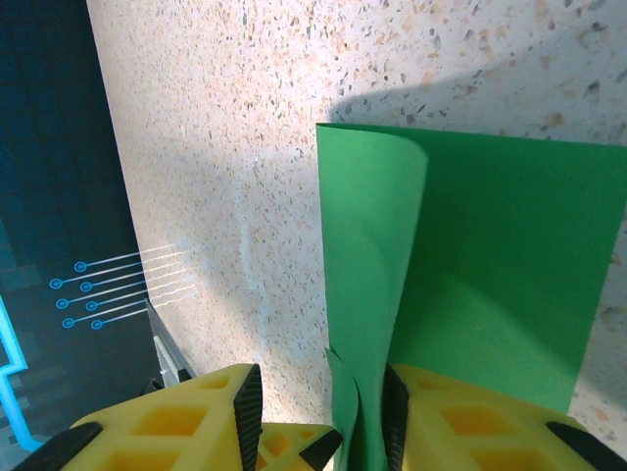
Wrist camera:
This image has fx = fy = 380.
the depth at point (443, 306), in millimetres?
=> 116 mm or so.
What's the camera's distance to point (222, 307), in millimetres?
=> 319 mm from the camera.
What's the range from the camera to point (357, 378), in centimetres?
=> Maybe 16.2 cm.
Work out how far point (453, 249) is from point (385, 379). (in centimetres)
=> approx 4.3 cm
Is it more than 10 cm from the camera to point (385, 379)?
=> no
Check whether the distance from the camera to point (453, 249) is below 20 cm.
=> yes
